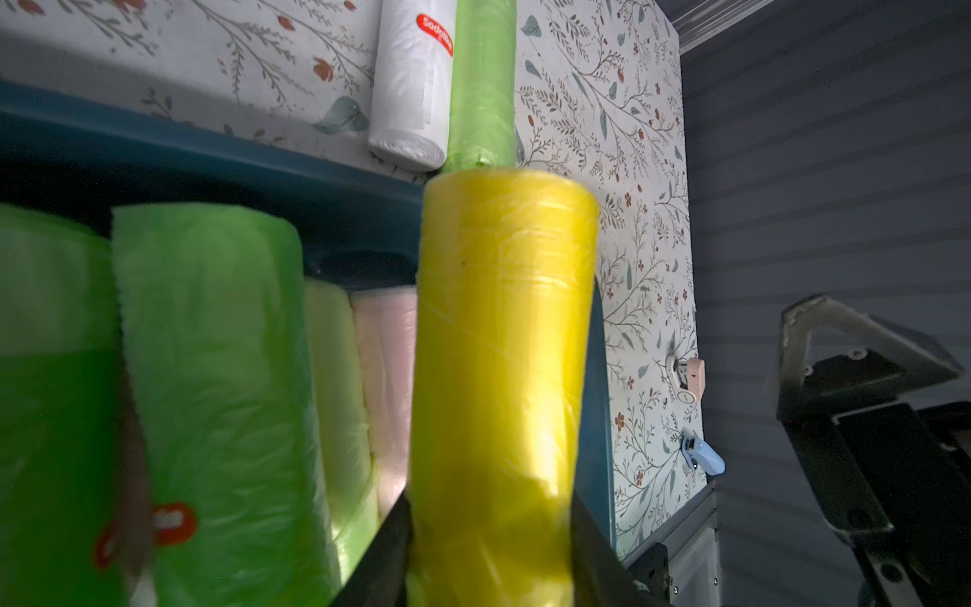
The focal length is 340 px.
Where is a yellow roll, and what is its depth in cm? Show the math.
Pixel: (507, 251)
Edges: (414, 384), (581, 395)
Apparent size = sqrt((581 - 414)**2 + (395 - 384)**2) = 167 px
Physical size ~ 3.5 cm
Distance = focal length * physical size / apparent size = 340 * 3.5 / 167 = 7.1 cm
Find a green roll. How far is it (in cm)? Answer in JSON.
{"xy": [207, 262], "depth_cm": 8.6}
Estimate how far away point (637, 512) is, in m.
0.39
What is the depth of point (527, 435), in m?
0.07
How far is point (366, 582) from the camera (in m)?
0.06
